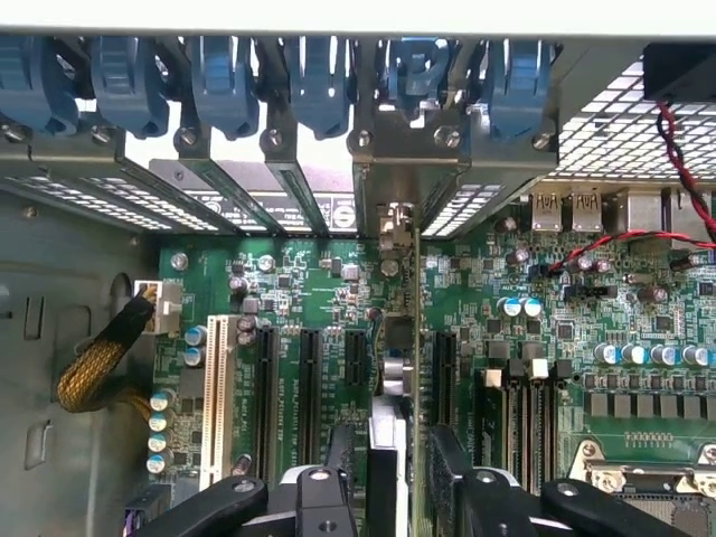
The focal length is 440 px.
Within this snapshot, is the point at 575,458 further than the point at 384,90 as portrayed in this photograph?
Yes

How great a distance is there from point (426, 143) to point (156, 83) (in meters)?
0.061

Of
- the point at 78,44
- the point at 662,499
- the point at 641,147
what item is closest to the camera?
the point at 78,44

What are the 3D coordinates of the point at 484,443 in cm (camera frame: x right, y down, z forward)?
(5.7, 7.6, 19.5)

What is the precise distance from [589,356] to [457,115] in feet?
0.508

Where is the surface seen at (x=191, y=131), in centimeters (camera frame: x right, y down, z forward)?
(-3.9, -3.3, 10.2)

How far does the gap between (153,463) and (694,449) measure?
247 mm

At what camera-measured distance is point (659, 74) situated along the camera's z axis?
8.0 centimetres

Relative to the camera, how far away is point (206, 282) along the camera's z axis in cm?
21.1

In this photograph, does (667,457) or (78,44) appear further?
(667,457)

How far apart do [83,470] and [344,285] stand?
0.425ft

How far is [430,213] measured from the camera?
0.153 metres

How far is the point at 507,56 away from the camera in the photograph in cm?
8.7

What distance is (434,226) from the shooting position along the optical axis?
17.4cm

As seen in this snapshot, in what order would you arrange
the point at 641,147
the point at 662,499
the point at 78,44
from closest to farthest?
1. the point at 78,44
2. the point at 641,147
3. the point at 662,499

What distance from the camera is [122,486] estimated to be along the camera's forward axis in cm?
19.4

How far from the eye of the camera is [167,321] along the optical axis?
0.637 ft

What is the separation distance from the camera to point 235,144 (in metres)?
0.106

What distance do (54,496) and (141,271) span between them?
97 millimetres

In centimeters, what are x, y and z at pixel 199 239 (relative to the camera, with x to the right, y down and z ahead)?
(-7.6, -1.6, 21.2)

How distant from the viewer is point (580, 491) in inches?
3.44

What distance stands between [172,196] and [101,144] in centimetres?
3.9

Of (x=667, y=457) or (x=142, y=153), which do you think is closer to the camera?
(x=142, y=153)
